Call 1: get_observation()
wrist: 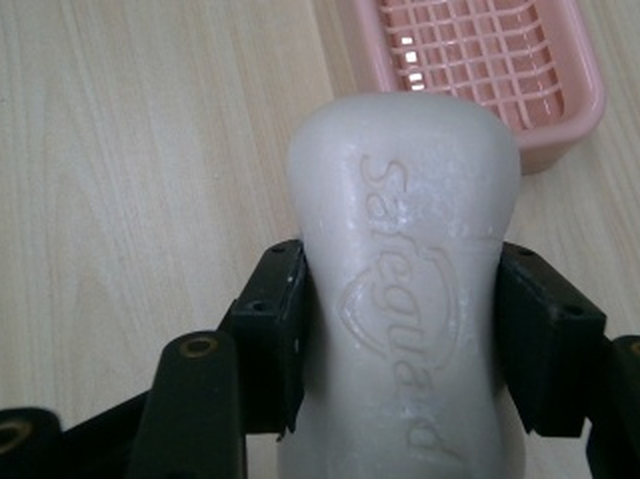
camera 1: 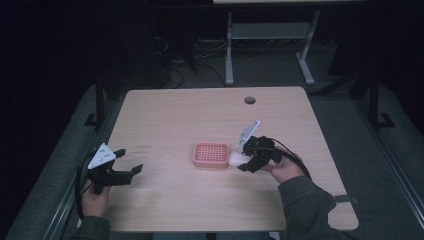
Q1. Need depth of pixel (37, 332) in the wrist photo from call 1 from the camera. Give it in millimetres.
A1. approximately 176 millimeters

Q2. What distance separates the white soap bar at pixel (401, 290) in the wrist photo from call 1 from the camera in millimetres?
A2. approximately 76 millimeters

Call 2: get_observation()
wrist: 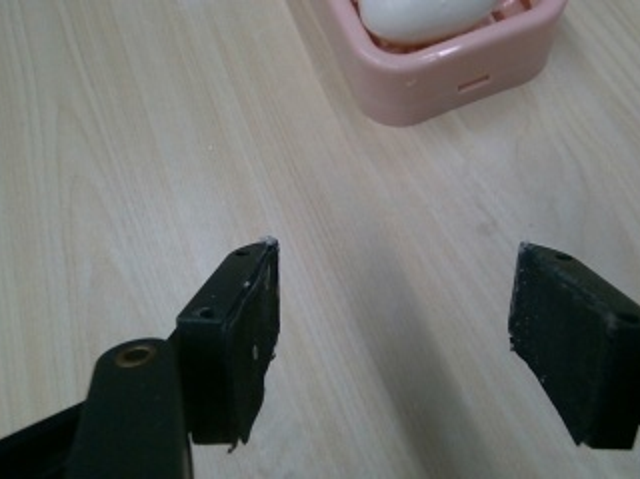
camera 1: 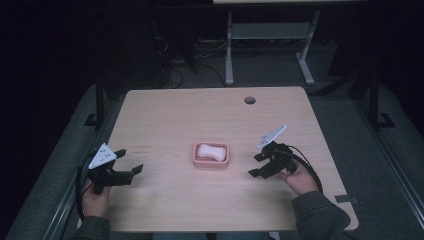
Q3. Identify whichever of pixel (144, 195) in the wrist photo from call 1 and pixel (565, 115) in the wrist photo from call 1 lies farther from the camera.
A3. pixel (144, 195) in the wrist photo from call 1

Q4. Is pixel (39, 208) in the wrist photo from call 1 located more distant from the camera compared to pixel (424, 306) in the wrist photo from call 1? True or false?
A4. true

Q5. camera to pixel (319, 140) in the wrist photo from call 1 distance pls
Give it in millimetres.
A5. approximately 80 millimeters

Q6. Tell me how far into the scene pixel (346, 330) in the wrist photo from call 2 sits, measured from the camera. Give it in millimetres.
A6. approximately 158 millimeters

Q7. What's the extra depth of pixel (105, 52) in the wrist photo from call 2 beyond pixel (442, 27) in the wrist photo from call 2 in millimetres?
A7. approximately 66 millimeters

